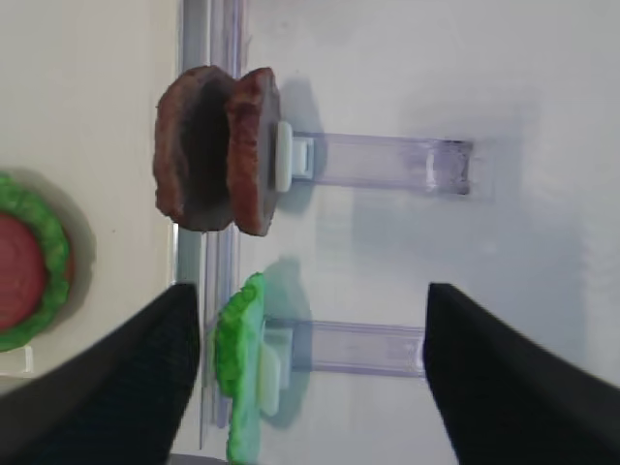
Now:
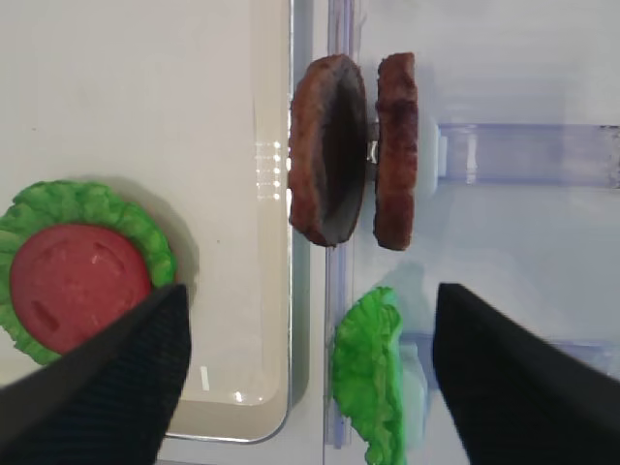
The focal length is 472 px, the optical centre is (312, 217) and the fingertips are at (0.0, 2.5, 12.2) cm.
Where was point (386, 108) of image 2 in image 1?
[232, 109]
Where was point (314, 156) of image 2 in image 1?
[173, 147]
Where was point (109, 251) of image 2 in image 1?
[7, 236]
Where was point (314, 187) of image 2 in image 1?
[174, 174]
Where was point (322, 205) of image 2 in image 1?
[183, 191]
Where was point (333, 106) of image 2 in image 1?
[195, 107]
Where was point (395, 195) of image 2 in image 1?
[239, 181]
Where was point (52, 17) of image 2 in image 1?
out of view
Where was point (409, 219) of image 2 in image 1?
[254, 204]
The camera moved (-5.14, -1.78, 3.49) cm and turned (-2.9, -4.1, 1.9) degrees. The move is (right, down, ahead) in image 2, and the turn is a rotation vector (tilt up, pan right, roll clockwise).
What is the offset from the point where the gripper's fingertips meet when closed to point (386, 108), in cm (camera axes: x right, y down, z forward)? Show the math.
Same point in image 1: (232, 109)
Lens distortion: small
With the camera's turn undone = (232, 109) rotated by (2.9, 4.1, -1.9) degrees = (262, 87)
Shift in x = 262 - 386 = -124 px
Pixels from centre = 262 - 312 = -50 px
Depth = (focal length * move right - pixels from centre * move ahead) / shift = (472 * (-5.14) - (-50) * 3.49) / (-124) = (-2426.08 - (-174.5)) / (-124) = -2251.58 / (-124) = 18.2 cm
Right of the camera = (x - centre x) * depth / focal length = (386 - 312) * 18.2 / 472 = 2.9 cm
Down from the camera = (y - centre y) * depth / focal length = (108 - 217) * 18.2 / 472 = -4.2 cm
Offset = (right, down, depth) - fingertips = (2.9, -4.2, 18.2) - (0.0, 2.5, 12.2) = (2.9, -6.7, 6.0) cm
Between the fingers? no
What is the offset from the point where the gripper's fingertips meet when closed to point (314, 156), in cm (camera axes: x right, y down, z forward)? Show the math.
Same point in image 1: (173, 147)
Lens distortion: small
With the camera's turn undone = (173, 147) rotated by (2.9, 4.1, -1.9) degrees = (205, 128)
Shift in x = 205 - 314 = -109 px
Pixels from centre = 205 - 312 = -107 px
Depth = (focal length * move right - pixels from centre * move ahead) / shift = (472 * (-5.14) - (-107) * 3.49) / (-109) = (-2426.08 - (-373.43)) / (-109) = -2052.65 / (-109) = 18.8 cm
Right of the camera = (x - centre x) * depth / focal length = (314 - 312) * 18.8 / 472 = 0.1 cm
Down from the camera = (y - centre y) * depth / focal length = (156 - 217) * 18.8 / 472 = -2.4 cm
Offset = (right, down, depth) - fingertips = (0.1, -2.4, 18.8) - (0.0, 2.5, 12.2) = (0.1, -4.9, 6.6) cm
Between the fingers? no
